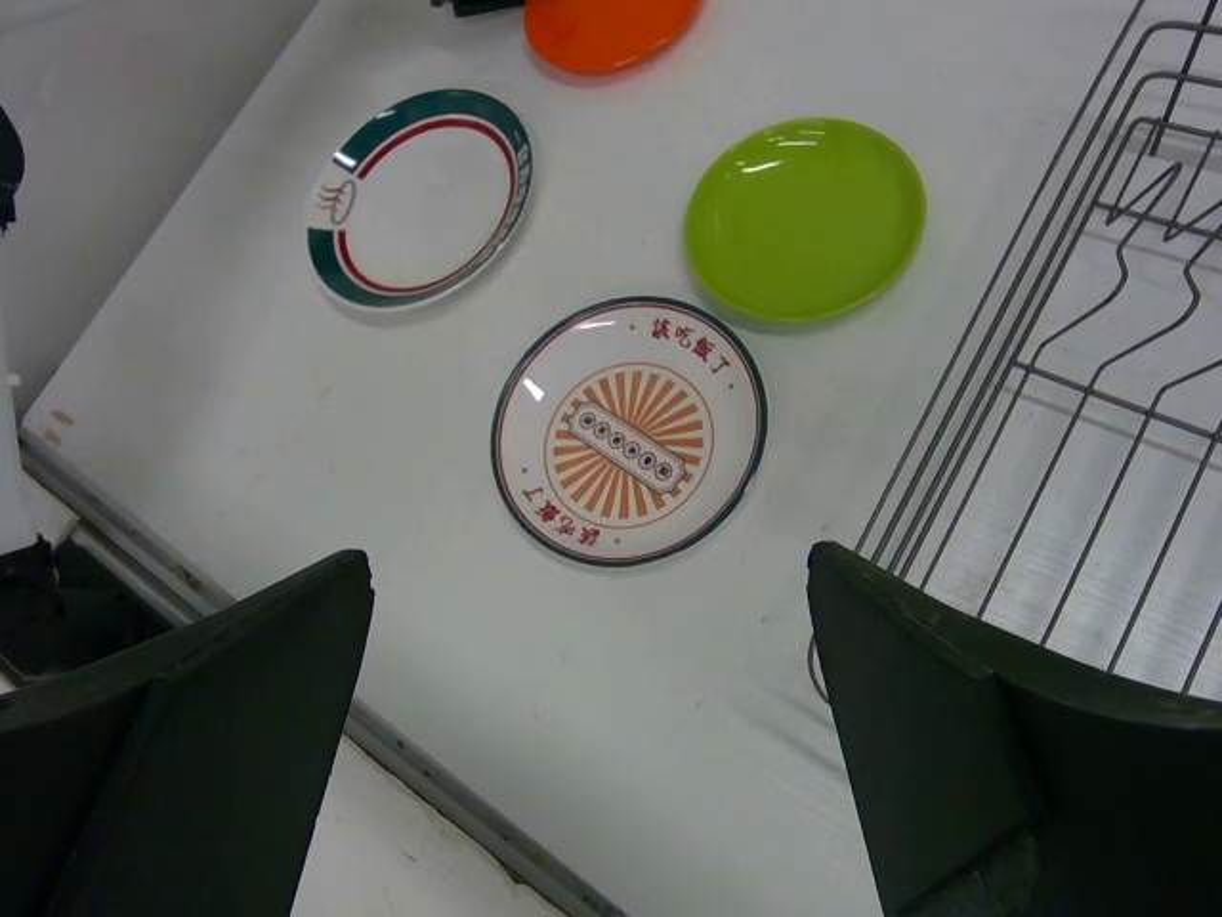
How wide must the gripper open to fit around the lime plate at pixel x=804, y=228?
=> ~5.9 inches
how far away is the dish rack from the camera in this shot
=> ~15.9 inches
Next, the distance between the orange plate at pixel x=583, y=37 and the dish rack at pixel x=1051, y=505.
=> ~19.1 inches
